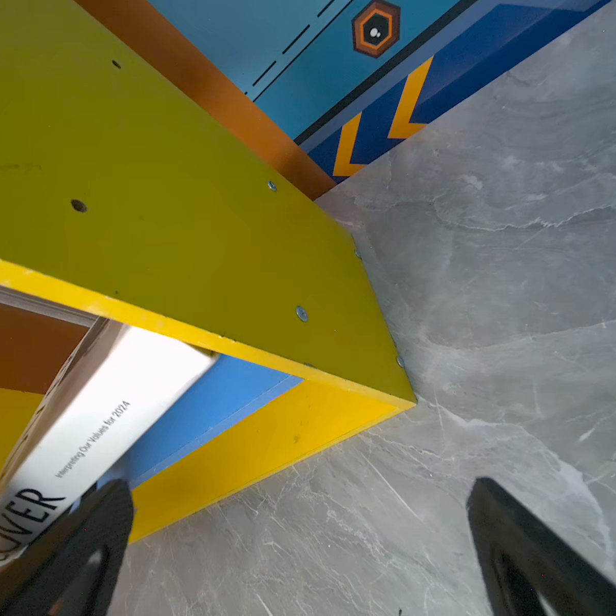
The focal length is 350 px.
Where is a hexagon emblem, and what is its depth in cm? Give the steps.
Position in the image: (376, 22)
Edges: (352, 28), (399, 29)
Span in the image = √((399 − 352)² + (29 − 28)²) = 47 px
Physical span ≈ 4.3 cm
Depth = focal length × physical span ÷ span in the image = 350 × 4.3 ÷ 47 = 32.0 cm
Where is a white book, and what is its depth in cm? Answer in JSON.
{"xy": [130, 370], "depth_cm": 18.0}
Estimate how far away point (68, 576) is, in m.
0.071
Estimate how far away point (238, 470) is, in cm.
39.7
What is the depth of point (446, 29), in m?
0.319
